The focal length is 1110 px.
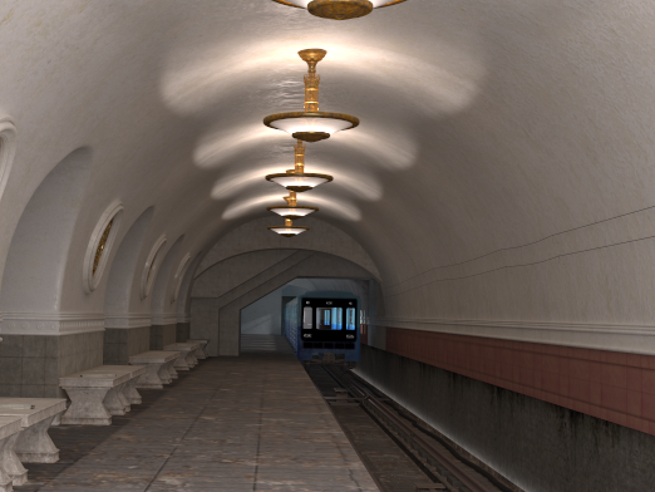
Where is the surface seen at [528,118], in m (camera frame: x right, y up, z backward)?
(1.92, 1.23, -10.90)

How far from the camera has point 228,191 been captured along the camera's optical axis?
2206 centimetres

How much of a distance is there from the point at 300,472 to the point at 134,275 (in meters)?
9.83

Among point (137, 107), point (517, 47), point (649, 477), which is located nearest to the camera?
point (517, 47)

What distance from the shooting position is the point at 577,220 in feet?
37.3

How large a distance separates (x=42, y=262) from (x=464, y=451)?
939cm

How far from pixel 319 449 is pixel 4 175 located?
4038 mm

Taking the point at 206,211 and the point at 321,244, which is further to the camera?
the point at 321,244

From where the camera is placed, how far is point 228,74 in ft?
39.5

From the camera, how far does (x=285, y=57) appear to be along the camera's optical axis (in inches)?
467

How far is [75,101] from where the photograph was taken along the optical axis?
363 inches

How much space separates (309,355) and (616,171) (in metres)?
28.9

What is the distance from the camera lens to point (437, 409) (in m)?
22.6

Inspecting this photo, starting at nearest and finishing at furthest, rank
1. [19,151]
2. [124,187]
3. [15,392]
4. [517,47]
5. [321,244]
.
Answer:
[19,151]
[517,47]
[15,392]
[124,187]
[321,244]

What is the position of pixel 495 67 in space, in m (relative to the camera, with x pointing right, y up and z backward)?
(1.52, 1.63, -10.31)

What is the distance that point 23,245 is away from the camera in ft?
39.3

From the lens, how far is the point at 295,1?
683 cm

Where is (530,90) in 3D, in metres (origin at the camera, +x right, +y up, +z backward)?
(1.82, 1.40, -10.23)

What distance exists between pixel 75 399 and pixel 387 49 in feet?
16.6

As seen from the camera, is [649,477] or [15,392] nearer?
[649,477]

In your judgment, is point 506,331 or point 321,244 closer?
point 506,331

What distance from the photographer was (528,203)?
12.9m

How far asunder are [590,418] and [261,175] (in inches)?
424
